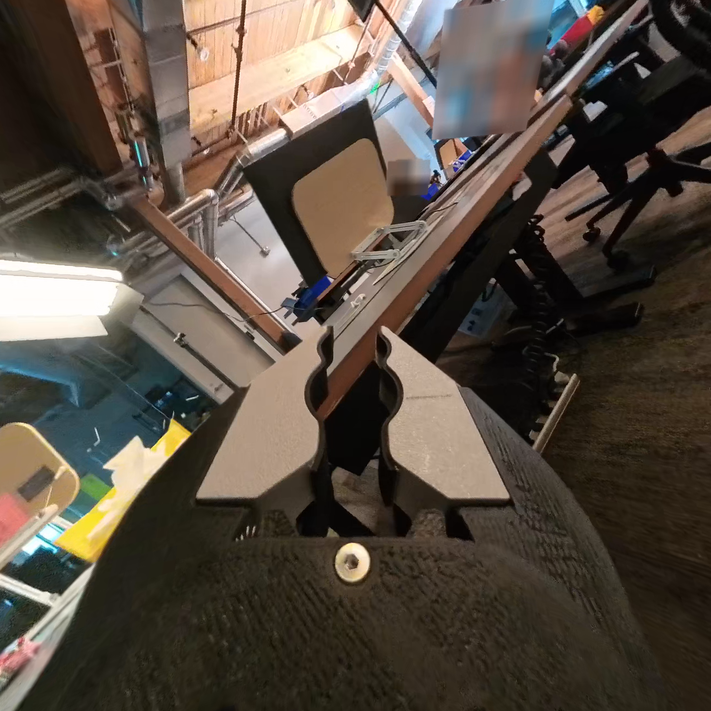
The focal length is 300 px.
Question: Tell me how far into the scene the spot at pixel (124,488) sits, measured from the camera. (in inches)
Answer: about 20.5 in

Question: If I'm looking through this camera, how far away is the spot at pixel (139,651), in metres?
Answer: about 0.041 m

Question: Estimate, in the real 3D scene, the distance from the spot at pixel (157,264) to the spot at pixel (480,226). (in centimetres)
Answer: about 456.3 cm

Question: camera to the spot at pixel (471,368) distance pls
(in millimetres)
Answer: about 1466 mm

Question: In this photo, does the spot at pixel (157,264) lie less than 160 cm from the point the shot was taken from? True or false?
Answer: false

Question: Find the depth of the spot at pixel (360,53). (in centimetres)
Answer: about 478.6 cm

